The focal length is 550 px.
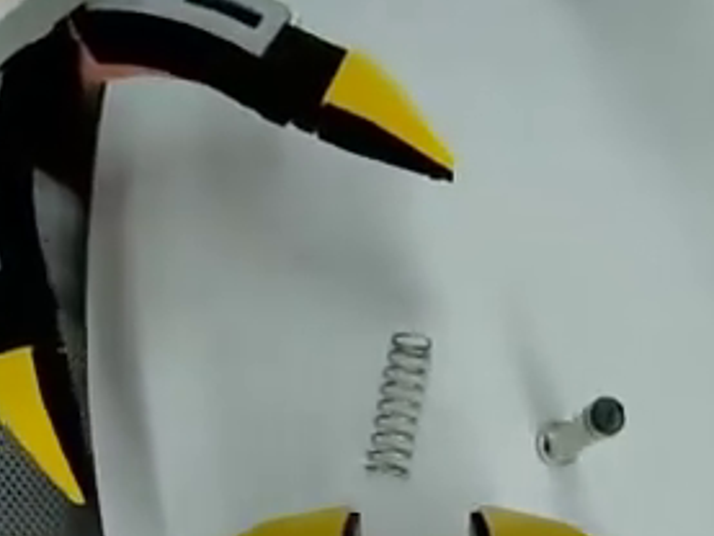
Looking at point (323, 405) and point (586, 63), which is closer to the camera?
point (323, 405)

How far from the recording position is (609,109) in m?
0.255

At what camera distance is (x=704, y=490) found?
0.550 ft

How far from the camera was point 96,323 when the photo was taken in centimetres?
22.8

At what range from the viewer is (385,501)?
7.21 inches

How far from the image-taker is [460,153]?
249mm

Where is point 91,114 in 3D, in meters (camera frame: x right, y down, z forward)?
(-0.158, -0.090, 0.288)

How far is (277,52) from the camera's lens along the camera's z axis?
150 mm

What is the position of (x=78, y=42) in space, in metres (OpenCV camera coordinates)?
(-0.094, -0.075, 0.154)

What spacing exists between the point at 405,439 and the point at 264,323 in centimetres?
7.4

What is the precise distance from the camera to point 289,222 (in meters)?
0.240

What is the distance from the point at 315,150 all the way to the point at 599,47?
0.176m

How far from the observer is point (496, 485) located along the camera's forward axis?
181 mm

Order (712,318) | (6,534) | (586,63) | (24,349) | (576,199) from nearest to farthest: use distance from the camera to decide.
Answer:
(24,349), (6,534), (712,318), (576,199), (586,63)

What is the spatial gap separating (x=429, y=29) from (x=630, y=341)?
0.668ft

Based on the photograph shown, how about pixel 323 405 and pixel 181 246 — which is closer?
pixel 323 405

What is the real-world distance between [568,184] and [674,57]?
0.133m

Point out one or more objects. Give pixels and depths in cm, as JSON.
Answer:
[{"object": "spring", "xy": [400, 403], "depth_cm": 19.9}, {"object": "pin", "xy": [581, 426], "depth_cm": 14.4}]
